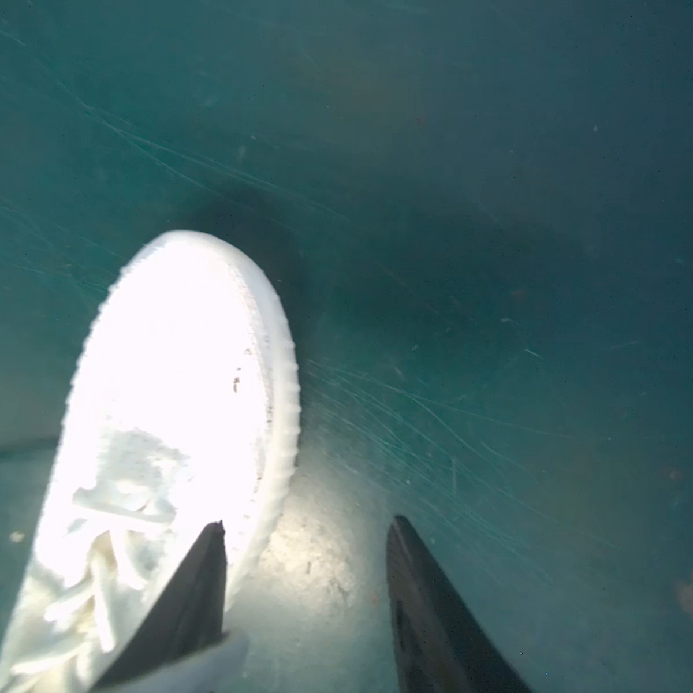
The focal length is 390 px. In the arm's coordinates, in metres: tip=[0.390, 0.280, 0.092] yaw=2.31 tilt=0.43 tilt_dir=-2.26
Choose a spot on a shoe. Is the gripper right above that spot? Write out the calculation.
Shoe: pixel (182, 408)
Where the gripper would land: (307, 435)
Error right in the image ≈ -0.043 m
Error up in the image ≈ 0.019 m
Image right, in the arm's axes = (cos(yaw), sin(yaw)) = (cos(2.31), sin(2.31)) = (-0.674, 0.739)
Image up, in the arm's axes = (-sin(yaw), cos(yaw)) = (-0.739, -0.674)
Move = error right * image right + error up * image up = -0.043 * (-0.674, 0.739) + 0.019 * (-0.739, -0.674) = (0.015, -0.045) m
Target = tip + move = (0.390, 0.280) + (0.015, -0.045) = (0.405, 0.235) m
Length of the move = sqrt(0.015^2 + (-0.045)^2) = 0.047 m
Lined up (within 0.02 m)? 0.047 >= 0.02, so no
